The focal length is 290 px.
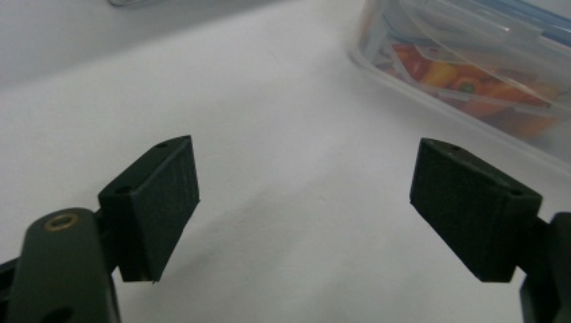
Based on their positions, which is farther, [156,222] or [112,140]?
[112,140]

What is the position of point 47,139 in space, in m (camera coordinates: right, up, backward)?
(-0.112, 0.011, -0.136)

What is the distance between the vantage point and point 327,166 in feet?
0.484

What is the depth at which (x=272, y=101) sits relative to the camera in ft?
0.537

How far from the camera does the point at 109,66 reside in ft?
0.530

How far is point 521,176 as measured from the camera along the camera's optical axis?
16.0 centimetres

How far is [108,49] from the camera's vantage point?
0.168m

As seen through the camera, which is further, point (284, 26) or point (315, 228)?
point (284, 26)

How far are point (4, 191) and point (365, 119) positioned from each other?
0.567ft

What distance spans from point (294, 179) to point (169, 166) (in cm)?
7.2

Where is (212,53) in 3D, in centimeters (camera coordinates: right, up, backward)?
(-4.5, 6.6, -17.7)

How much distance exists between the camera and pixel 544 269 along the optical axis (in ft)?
0.207

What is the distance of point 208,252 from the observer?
0.120m

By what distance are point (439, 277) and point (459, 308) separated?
0.044 ft

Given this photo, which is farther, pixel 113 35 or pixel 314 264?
pixel 113 35

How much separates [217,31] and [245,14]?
0.087 feet

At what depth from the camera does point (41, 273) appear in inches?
2.04

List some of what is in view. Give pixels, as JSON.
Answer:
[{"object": "container", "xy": [472, 67]}]
